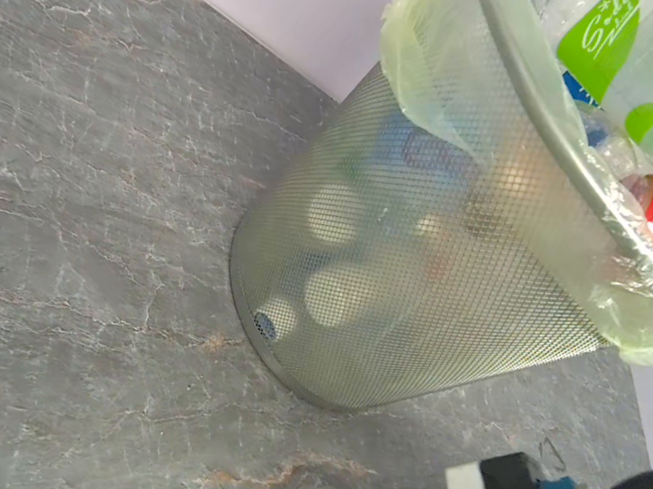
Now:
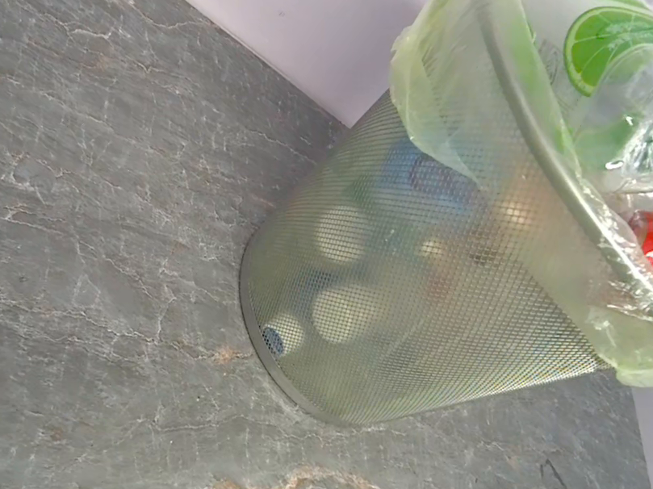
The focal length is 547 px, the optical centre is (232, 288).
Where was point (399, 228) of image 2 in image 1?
[392, 206]
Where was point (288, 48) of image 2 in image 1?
[276, 22]
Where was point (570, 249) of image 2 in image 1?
[572, 224]
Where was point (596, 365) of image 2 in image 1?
[599, 343]
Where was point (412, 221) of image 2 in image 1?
[406, 198]
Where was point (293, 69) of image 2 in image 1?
[282, 45]
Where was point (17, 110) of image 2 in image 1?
out of view
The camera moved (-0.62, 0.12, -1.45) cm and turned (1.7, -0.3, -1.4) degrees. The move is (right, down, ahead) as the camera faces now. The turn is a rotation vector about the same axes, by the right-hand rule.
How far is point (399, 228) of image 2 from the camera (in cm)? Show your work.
Match in image 1: (392, 206)
Lens distortion: small
Without the rotation = (392, 206) rotated by (-1.7, 0.3, 1.4) degrees = (396, 226)
Disparity in x = 396 - 399 = -3 px, too small to triangulate
Depth ~ 34.8 cm
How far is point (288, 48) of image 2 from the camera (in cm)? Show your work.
Match in image 1: (276, 22)
Lens distortion: small, but non-square pixels can throw off triangulation
Depth ~ 66.0 cm
